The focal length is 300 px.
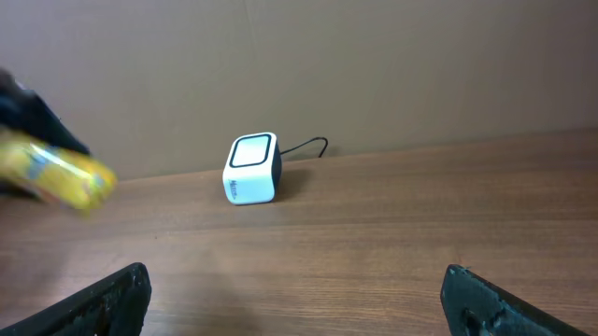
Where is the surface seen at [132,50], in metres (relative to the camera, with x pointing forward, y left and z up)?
(0.646, 0.352, 0.249)

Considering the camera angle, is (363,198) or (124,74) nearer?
(363,198)

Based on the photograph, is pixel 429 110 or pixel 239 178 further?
pixel 429 110

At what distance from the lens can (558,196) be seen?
1.259ft

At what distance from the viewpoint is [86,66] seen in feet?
2.238

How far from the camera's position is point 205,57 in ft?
2.037

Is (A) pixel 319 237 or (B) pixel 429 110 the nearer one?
(A) pixel 319 237

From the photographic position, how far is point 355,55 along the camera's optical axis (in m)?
0.561

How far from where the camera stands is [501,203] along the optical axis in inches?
15.51

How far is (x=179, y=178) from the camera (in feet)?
2.368

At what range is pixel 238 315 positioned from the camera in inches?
12.68

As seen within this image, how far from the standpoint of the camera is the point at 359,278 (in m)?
0.333

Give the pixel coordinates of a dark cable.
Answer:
(325, 141)

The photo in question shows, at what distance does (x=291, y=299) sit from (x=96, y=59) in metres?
0.677

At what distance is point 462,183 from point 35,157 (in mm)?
511

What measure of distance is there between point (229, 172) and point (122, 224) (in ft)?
0.779

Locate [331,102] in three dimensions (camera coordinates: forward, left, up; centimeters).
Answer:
(61.0, -7.0, 13.0)

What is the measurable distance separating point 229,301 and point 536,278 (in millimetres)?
313
